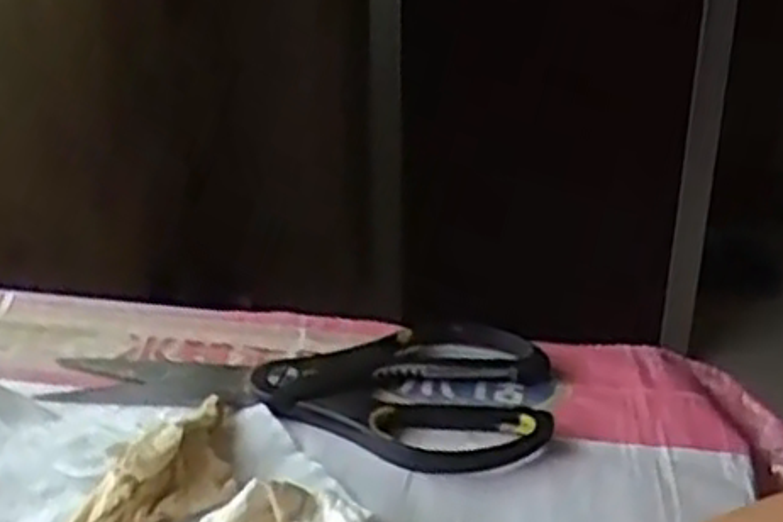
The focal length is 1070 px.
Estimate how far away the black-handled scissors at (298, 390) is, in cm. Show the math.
Edges: (69, 396), (547, 396)
Real size across the view: about 22.0 cm
Size in the image = 547 - 69 = 478 px
Depth = focal length * real size / size in the image = 1070 * 22.0 / 478 = 49.2 cm
